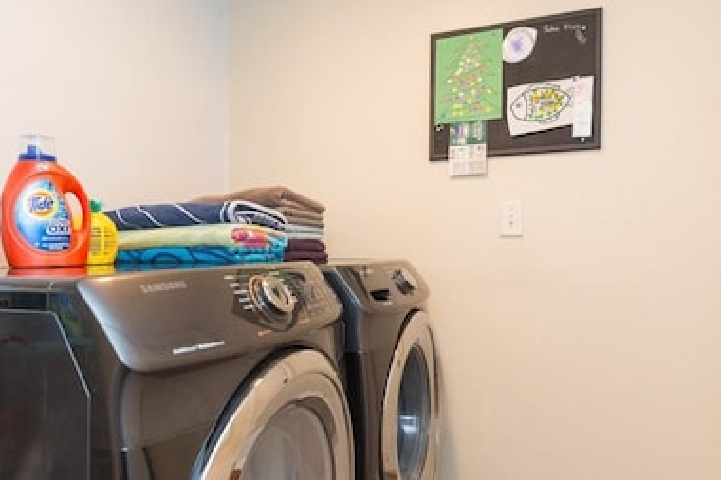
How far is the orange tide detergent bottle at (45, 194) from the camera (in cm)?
106.0
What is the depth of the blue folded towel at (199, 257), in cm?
127.7
